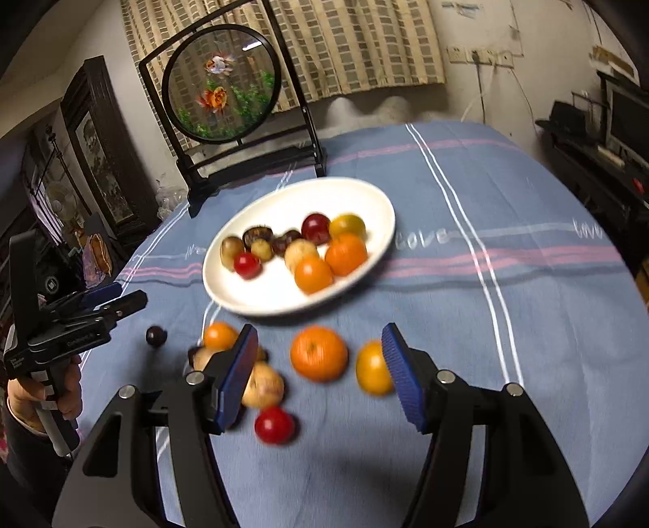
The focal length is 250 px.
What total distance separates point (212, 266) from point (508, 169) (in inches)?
19.12

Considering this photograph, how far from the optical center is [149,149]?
1.211 m

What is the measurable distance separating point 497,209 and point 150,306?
52.8 centimetres

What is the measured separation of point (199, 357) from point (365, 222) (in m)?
0.245

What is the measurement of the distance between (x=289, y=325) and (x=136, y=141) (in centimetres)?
174.2

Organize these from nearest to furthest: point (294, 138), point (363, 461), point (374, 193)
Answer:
point (363, 461) → point (374, 193) → point (294, 138)

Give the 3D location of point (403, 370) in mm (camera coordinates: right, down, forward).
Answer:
(31, 39, 84)

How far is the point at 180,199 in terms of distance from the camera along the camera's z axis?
1.377 metres

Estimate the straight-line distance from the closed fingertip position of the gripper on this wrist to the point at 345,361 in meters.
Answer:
0.068

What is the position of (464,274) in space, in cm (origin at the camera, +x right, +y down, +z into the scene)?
(13.9, 0.9, 21.4)

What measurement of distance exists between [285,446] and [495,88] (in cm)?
134.2

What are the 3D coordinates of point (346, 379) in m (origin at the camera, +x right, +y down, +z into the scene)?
(0.020, 0.091, 0.185)

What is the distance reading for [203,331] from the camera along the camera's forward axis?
26.6 cm

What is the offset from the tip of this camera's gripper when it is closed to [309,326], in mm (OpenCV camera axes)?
(-13, 22, 105)

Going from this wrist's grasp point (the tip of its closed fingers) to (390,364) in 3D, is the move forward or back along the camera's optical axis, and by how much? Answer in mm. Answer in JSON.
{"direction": "back", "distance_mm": 30}

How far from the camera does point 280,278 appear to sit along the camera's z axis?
29.0 cm

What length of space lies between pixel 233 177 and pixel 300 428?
0.564 metres

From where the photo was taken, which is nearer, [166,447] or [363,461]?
[363,461]

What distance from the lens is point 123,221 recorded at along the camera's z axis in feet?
4.554

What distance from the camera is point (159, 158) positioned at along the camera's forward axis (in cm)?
126.3

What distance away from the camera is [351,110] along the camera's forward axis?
0.964m

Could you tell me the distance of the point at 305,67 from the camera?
2.522ft

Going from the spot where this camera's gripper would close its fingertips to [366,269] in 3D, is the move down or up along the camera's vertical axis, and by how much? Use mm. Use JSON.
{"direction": "up", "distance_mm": 33}

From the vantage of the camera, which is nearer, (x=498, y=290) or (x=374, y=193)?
(x=498, y=290)

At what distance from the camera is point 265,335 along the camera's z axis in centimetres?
24.1

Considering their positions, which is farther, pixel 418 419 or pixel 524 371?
pixel 524 371

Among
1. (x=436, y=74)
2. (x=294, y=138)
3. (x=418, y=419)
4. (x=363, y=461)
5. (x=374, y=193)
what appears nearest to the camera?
(x=418, y=419)
